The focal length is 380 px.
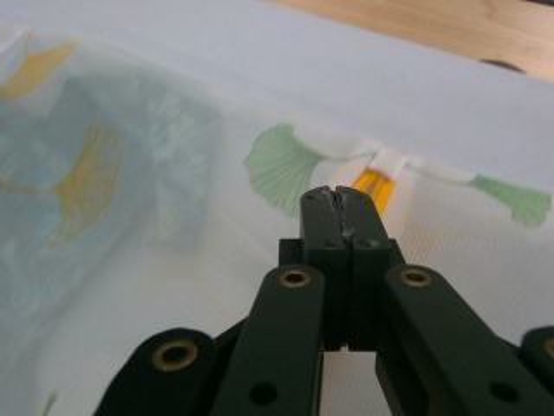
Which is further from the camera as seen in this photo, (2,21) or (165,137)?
(2,21)

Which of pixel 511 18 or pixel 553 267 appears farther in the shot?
pixel 511 18

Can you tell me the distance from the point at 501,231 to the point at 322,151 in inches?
3.56

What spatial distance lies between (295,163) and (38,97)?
6.72 inches

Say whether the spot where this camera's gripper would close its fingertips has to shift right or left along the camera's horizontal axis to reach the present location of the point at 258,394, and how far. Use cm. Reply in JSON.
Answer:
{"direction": "left", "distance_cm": 2.1}

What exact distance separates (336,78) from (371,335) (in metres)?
0.167

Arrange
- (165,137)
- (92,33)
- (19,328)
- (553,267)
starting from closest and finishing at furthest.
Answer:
(553,267), (19,328), (165,137), (92,33)

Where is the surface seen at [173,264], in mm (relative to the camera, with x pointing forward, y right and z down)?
(172, -45, 25)

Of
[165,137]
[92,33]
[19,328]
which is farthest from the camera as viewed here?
[92,33]

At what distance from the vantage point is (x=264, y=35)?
0.238 m

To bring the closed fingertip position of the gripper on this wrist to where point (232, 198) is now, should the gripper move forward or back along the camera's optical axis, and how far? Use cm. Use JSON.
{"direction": "forward", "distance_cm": 7.5}

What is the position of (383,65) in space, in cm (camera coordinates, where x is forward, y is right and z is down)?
(21.0, 6.1, -8.2)

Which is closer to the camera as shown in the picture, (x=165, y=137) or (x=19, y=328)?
(x=19, y=328)

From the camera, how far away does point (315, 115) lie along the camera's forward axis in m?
0.202

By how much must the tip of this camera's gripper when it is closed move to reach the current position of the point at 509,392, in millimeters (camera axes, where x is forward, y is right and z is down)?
(-67, 10, 17)

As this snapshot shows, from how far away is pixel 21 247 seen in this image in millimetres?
193

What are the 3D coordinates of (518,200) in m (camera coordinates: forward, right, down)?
(0.160, 0.109, -0.003)

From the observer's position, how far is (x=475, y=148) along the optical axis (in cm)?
17.6

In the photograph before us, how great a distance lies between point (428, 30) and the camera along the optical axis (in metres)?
0.243

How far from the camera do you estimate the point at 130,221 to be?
0.188 meters

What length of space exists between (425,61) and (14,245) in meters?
0.234

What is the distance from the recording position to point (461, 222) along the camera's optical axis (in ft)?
0.526

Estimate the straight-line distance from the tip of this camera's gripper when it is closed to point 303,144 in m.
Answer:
0.092

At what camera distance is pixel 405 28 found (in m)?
0.247

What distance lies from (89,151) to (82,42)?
9.9 centimetres

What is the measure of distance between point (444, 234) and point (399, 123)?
0.064 meters

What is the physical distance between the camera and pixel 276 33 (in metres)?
0.237
